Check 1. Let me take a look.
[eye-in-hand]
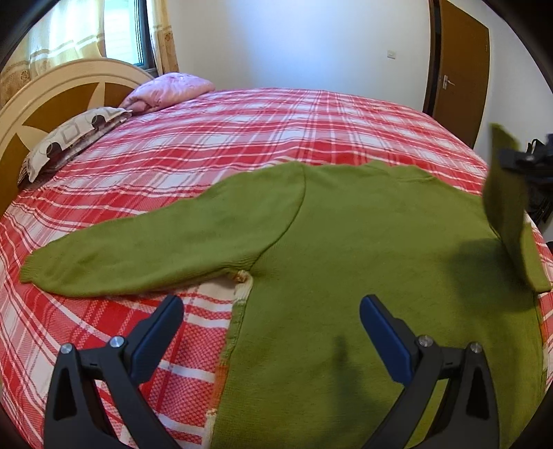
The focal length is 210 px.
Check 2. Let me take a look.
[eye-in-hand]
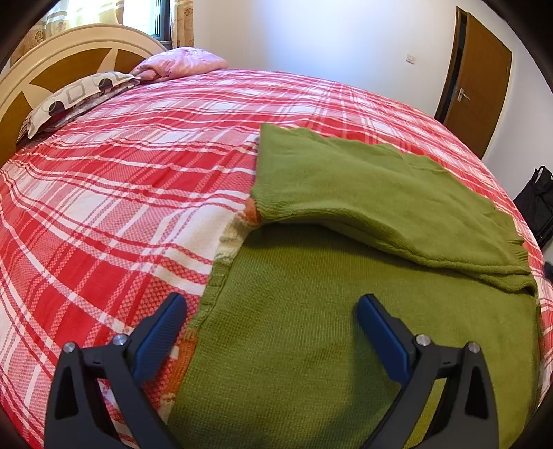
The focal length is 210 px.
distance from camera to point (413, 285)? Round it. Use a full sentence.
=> The z-distance from the camera to point (413, 285) is 5 inches.
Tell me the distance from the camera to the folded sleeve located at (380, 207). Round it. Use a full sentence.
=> The distance from the camera to the folded sleeve located at (380, 207) is 6 inches.
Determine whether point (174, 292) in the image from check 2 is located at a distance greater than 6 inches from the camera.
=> no
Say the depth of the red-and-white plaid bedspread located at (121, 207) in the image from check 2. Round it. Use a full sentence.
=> From where the picture was taken, the red-and-white plaid bedspread located at (121, 207) in the image from check 2 is about 6 inches away.
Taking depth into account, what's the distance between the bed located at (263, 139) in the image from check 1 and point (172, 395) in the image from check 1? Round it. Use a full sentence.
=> The 3D distance between the bed located at (263, 139) in the image from check 1 and point (172, 395) in the image from check 1 comes to 17 inches.
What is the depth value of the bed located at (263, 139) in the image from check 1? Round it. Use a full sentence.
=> Judging by eye, the bed located at (263, 139) in the image from check 1 is 16 inches from the camera.
